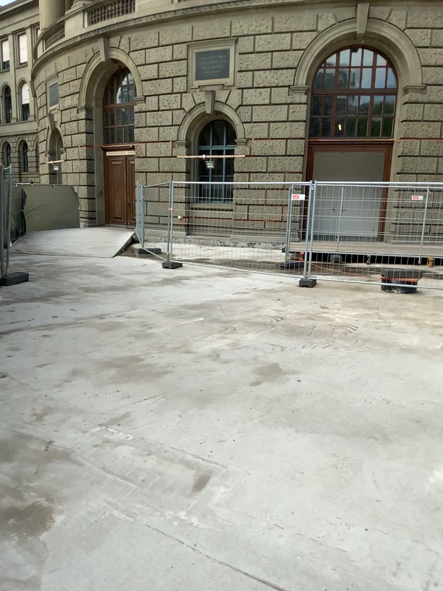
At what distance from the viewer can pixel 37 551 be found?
2.00m

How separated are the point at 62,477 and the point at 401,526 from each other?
168cm

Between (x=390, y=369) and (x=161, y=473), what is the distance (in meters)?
2.68

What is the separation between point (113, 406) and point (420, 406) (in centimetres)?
228

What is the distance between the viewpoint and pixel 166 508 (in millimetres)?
2297

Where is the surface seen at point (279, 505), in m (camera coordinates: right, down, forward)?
(0.27, 1.02, 2.36)

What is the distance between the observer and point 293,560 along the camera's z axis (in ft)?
6.57

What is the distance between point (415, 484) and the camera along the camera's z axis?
261 cm

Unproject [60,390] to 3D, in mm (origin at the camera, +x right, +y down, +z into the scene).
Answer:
(-1235, 732, 3721)

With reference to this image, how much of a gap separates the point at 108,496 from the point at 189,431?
806 mm

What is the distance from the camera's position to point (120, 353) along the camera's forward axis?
184 inches

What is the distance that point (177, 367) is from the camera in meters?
4.35

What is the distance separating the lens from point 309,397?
377 centimetres

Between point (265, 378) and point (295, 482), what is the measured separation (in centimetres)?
159

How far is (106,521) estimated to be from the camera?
2189 mm

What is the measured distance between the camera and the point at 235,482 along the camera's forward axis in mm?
2539

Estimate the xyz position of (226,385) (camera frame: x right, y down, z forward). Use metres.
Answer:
(0.03, 0.74, 3.95)
